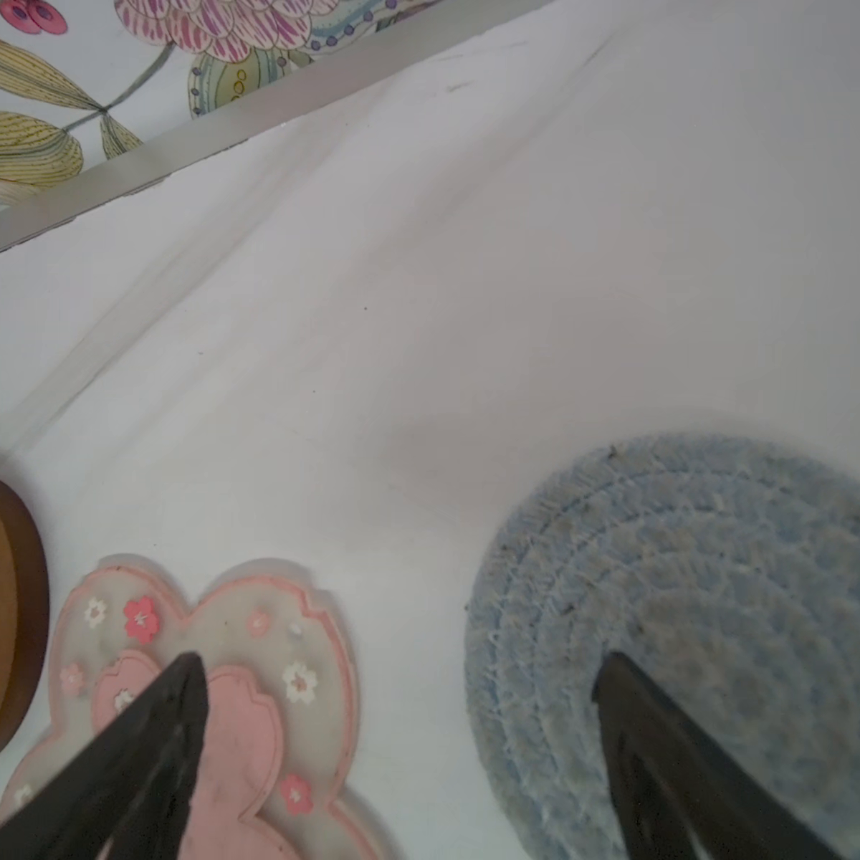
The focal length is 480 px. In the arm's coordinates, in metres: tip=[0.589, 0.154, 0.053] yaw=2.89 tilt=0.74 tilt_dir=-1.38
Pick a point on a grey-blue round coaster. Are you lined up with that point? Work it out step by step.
Grey-blue round coaster: pixel (770, 595)
Going straight down, the gripper lands at: (438, 636)
Error right in the image ≈ 0.072 m
Error up in the image ≈ 0.014 m
Image right, in the arm's axes = (cos(yaw), sin(yaw)) = (cos(2.89), sin(2.89)) = (-0.969, 0.249)
Image up, in the arm's axes = (-sin(yaw), cos(yaw)) = (-0.249, -0.969)
Move = error right * image right + error up * image up = 0.072 * (-0.969, 0.249) + 0.014 * (-0.249, -0.969) = (-0.073, 0.004) m
New position = tip + move = (0.589, 0.154) + (-0.073, 0.004) = (0.516, 0.158) m
Distance to move = sqrt((-0.073)^2 + 0.004^2) = 0.073 m
Lined up (within 0.02 m)? 0.073 >= 0.02, so no
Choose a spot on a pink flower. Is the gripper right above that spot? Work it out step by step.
Pink flower: pixel (239, 671)
Going straight down, the gripper lands at: (438, 636)
Error right in the image ≈ -0.063 m
Error up in the image ≈ -0.014 m
Image right, in the arm's axes = (cos(yaw), sin(yaw)) = (cos(2.89), sin(2.89)) = (-0.969, 0.249)
Image up, in the arm's axes = (-sin(yaw), cos(yaw)) = (-0.249, -0.969)
Move = error right * image right + error up * image up = -0.063 * (-0.969, 0.249) + (-0.014) * (-0.249, -0.969) = (0.065, -0.002) m
New position = tip + move = (0.589, 0.154) + (0.065, -0.002) = (0.654, 0.152) m
Distance to move = sqrt(0.065^2 + (-0.002)^2) = 0.065 m
Lined up (within 0.02 m)? 0.065 >= 0.02, so no
